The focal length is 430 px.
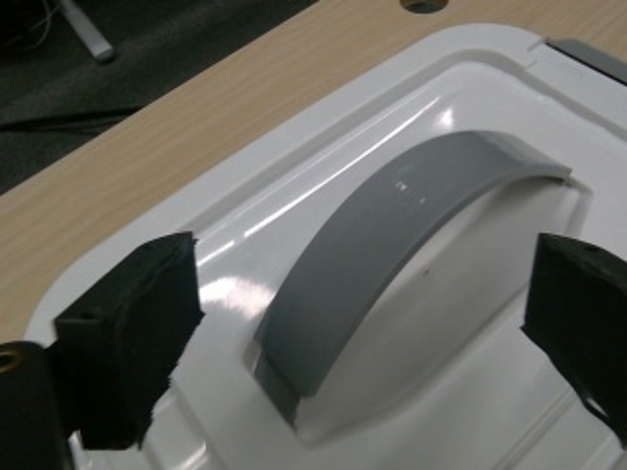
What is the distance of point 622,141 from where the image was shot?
0.31m

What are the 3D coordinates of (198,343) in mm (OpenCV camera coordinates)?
(-70, 66, 261)

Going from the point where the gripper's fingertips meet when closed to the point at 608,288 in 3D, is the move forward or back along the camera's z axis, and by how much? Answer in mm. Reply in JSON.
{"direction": "back", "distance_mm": 38}

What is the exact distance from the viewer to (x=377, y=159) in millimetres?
330

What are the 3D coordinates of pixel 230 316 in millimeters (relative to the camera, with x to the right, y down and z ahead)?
(-52, 51, 270)

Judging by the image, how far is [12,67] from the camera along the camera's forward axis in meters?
1.56

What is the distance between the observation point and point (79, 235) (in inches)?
12.69

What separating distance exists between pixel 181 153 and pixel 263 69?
119 mm

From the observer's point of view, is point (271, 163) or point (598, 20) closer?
point (271, 163)

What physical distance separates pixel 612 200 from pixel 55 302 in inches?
15.39

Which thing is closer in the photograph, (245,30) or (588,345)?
(588,345)

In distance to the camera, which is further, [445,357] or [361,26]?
[361,26]

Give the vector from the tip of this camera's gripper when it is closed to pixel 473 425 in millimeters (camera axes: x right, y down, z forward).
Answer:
(73, 97, 115)

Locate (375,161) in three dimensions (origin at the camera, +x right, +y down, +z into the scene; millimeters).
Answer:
(48, -57, 330)

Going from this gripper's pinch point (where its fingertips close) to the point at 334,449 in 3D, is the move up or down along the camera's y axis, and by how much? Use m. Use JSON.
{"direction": "down", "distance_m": 0.108}

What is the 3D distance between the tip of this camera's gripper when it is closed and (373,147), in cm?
24.0

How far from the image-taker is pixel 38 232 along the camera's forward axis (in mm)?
329

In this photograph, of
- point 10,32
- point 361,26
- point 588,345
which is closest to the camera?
point 588,345

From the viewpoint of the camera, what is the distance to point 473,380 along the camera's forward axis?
0.777 ft

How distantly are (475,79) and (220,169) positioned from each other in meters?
0.23

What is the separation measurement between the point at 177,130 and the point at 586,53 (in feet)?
1.20

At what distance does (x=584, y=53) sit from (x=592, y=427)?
314 millimetres

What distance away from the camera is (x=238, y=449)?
0.23 m

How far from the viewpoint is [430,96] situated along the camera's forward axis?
14.17 inches

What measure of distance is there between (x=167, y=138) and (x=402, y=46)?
0.23 meters

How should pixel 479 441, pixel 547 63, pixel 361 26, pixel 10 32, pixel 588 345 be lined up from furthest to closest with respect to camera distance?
pixel 10 32, pixel 361 26, pixel 547 63, pixel 479 441, pixel 588 345

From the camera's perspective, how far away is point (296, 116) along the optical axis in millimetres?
362
